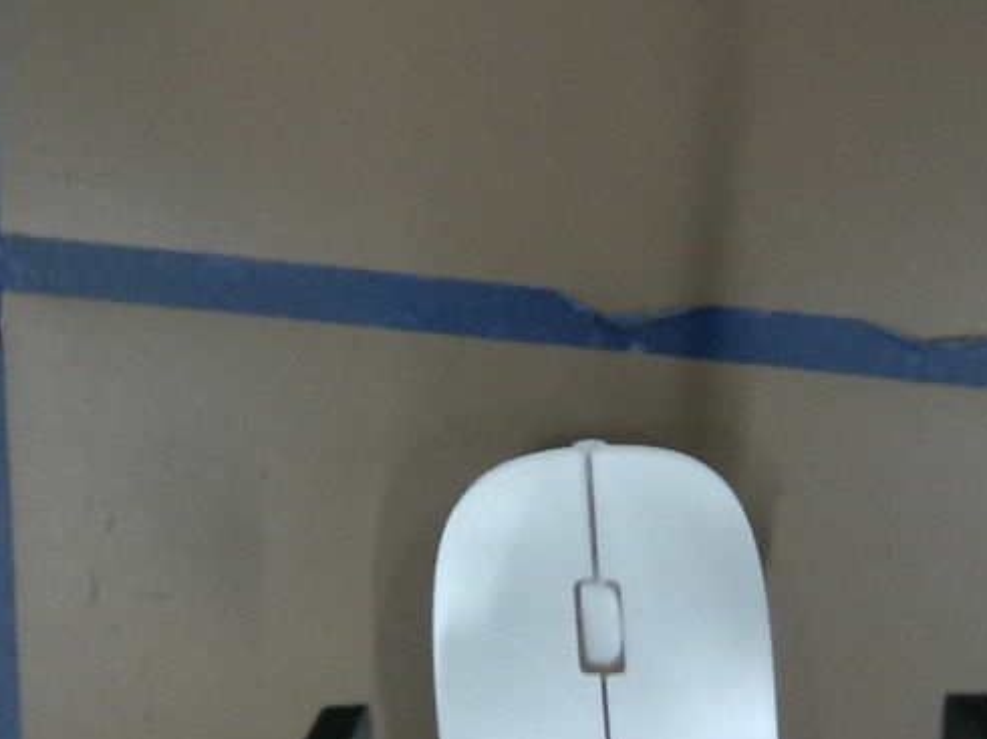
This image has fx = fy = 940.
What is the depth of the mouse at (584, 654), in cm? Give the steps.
Physical size ~ 5.5 cm
Edges: (434, 659), (770, 649)
Apparent size = sqrt((770 - 434)**2 + (659 - 649)**2) = 336 px
Depth = focal length * physical size / apparent size = 940 * 5.5 / 336 = 15.4 cm
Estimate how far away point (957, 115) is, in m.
0.156
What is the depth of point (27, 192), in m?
0.160
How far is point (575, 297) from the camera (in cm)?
16.3
